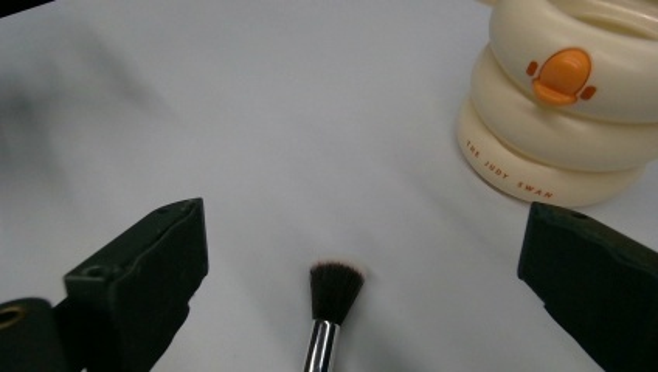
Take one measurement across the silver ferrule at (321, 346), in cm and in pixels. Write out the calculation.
True size ~ 1.1 cm
Opposite edges: (310, 345), (334, 349)
Apparent size = sqrt((334 - 310)**2 + (349 - 345)**2) = 24 px
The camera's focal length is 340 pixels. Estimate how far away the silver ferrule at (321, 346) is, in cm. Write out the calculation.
Depth = focal length * true size / apparent size = 340 * 1.1 / 24 = 15.6 cm
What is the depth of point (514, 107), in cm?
15.8
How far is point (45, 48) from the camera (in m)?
0.33
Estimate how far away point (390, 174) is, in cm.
21.3
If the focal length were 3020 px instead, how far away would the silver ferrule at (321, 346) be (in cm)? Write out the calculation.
Depth = focal length * true size / apparent size = 3020 * 1.1 / 24 = 138.4 cm
